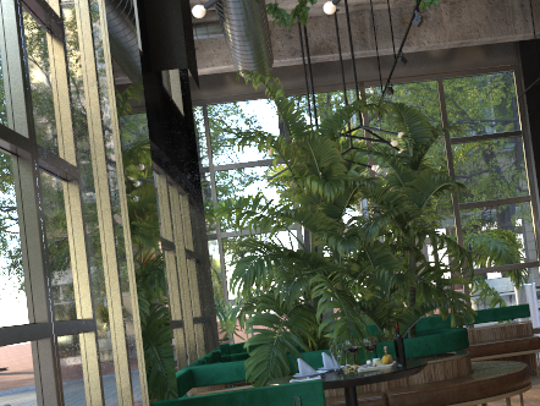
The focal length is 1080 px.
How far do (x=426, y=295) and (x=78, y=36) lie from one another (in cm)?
581

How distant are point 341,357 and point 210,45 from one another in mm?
6204

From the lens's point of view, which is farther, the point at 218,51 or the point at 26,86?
the point at 218,51

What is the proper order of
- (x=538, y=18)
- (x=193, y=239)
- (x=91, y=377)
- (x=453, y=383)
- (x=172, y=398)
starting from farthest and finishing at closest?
1. (x=538, y=18)
2. (x=193, y=239)
3. (x=453, y=383)
4. (x=172, y=398)
5. (x=91, y=377)

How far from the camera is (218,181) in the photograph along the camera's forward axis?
43.6 ft

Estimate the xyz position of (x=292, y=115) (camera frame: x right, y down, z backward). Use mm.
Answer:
(209, -787, -9833)

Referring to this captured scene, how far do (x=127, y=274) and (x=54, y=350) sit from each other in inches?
18.0

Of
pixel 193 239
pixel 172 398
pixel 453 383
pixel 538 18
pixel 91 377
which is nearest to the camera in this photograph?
pixel 91 377

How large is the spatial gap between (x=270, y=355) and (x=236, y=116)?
4.75 m

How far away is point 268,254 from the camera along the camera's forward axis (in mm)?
9217

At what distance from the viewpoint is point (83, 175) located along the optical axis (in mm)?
5009

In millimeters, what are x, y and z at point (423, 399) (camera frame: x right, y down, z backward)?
(1176, 1505, -8226)

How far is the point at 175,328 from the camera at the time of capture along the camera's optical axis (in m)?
8.93

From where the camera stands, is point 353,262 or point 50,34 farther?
point 353,262

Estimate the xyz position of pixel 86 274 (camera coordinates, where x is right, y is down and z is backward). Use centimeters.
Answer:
(-81, 32, -497)

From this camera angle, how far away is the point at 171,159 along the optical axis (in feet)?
29.6

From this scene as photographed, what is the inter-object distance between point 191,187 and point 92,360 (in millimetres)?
4152

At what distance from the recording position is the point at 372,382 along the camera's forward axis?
22.6ft

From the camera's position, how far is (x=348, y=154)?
43.5ft

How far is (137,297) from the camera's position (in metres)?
4.96

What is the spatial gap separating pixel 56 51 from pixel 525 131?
9.08m

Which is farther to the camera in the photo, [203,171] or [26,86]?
[203,171]

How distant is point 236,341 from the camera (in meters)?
13.1
